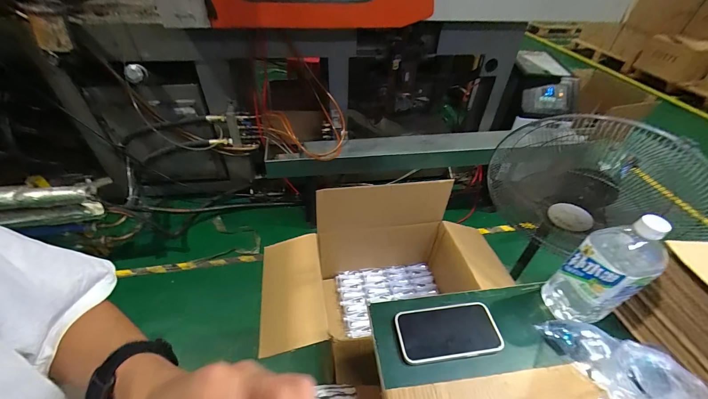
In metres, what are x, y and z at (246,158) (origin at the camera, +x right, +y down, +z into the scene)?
(-0.584, -0.221, 1.631)

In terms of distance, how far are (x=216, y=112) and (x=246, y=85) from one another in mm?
202

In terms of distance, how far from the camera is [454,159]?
1452 mm

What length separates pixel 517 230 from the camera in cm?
162.2

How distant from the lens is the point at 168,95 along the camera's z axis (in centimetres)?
130.9

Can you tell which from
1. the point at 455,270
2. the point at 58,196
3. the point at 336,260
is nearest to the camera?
the point at 455,270

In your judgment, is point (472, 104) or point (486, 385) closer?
point (486, 385)

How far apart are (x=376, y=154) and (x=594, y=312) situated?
1.017 metres

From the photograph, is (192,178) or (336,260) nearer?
(336,260)

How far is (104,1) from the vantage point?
118.7cm

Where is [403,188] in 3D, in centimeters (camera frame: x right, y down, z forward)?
(13.3, -2.9, 80.9)

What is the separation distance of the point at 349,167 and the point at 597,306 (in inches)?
41.41

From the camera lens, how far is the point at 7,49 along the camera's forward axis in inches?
44.14

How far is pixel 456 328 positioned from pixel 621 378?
0.230 m

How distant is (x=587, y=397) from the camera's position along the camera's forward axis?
434mm

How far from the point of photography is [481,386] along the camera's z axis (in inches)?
17.36

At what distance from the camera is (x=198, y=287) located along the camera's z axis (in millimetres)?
1383

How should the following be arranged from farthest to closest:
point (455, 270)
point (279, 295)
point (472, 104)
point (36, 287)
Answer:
point (472, 104) > point (455, 270) > point (279, 295) > point (36, 287)

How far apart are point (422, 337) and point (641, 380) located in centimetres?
29.1

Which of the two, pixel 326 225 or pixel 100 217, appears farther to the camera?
pixel 100 217

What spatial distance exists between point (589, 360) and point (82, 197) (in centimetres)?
158.7

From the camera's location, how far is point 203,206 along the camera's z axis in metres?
1.673

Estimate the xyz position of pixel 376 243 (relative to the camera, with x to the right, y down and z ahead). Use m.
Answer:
(0.070, 0.141, 0.953)
